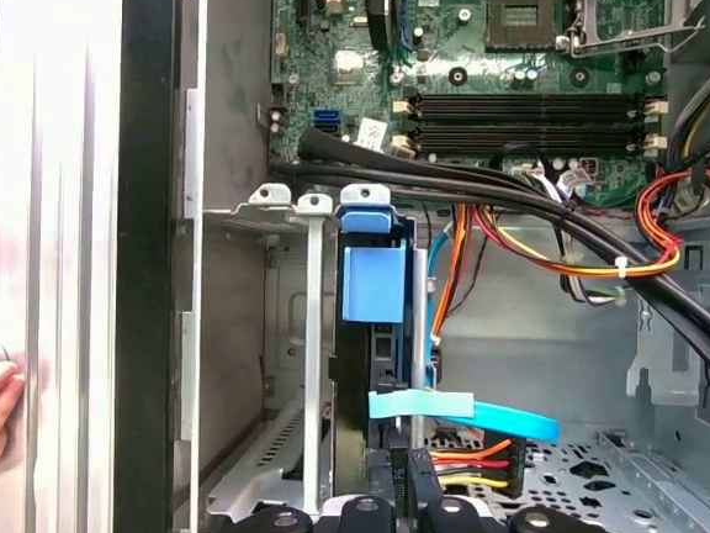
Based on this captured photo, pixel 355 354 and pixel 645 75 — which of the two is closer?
pixel 355 354

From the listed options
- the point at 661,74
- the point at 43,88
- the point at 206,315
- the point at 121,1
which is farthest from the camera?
the point at 43,88

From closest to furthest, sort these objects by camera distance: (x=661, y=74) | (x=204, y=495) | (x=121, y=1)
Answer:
(x=121, y=1) → (x=204, y=495) → (x=661, y=74)

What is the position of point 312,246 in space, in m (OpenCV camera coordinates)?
(-0.015, -0.007, 0.179)

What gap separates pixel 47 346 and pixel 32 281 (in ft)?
0.158

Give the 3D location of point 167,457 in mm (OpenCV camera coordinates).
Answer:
(-64, 64, 166)

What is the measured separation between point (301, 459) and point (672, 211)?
255 mm

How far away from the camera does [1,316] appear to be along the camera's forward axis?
0.363 metres

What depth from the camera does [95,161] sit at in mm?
352

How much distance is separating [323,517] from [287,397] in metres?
0.228

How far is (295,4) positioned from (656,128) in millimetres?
235

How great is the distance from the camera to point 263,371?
32.2 cm

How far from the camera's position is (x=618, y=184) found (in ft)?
0.969

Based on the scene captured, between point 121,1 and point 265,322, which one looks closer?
point 121,1

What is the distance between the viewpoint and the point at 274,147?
0.319m

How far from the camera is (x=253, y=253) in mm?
307

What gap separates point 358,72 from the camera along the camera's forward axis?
0.312 metres

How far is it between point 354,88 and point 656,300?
212mm

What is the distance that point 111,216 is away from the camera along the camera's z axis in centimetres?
35.1

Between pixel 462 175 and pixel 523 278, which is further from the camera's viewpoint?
pixel 523 278

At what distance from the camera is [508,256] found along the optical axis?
0.321 m

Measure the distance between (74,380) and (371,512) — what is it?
1.067 ft

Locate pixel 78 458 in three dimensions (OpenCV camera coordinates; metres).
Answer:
(-0.202, 0.140, 0.358)
